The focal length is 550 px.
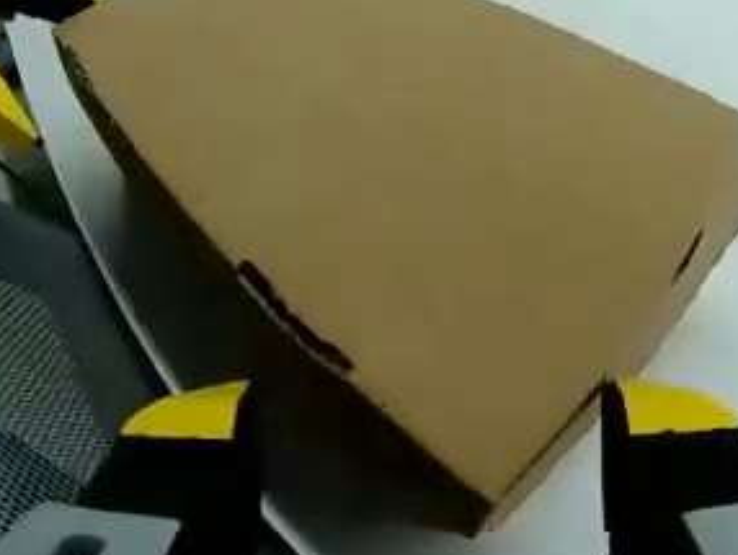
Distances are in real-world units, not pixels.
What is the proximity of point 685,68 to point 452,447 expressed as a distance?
32.2cm

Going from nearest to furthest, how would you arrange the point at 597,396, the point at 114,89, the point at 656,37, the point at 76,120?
the point at 597,396, the point at 114,89, the point at 656,37, the point at 76,120

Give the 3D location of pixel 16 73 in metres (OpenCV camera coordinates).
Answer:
(-0.362, -0.178, 0.436)

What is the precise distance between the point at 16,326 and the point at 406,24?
0.756 feet

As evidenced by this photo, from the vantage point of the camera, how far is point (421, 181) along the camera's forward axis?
13.8 centimetres

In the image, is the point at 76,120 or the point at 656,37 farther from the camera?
the point at 76,120

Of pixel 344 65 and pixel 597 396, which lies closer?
pixel 597 396

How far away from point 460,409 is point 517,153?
0.239 feet

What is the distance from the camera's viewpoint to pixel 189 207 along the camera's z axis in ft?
0.484

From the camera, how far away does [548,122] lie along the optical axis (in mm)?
145

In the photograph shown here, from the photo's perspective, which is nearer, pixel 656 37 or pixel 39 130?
pixel 656 37

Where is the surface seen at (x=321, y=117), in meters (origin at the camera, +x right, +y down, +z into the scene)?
(-0.015, -0.048, 0.159)

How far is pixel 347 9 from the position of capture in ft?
0.656

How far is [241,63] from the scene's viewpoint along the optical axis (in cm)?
18.5

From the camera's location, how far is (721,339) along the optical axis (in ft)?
0.662

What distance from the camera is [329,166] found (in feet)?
0.479

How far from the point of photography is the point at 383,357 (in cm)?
11.0

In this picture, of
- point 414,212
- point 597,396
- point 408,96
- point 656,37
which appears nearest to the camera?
point 597,396

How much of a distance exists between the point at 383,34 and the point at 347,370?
0.130 meters

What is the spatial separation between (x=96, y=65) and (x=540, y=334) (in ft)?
0.678

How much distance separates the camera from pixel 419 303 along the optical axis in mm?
117

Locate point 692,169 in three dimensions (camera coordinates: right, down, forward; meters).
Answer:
(0.089, -0.026, 0.128)

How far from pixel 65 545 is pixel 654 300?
0.398 feet
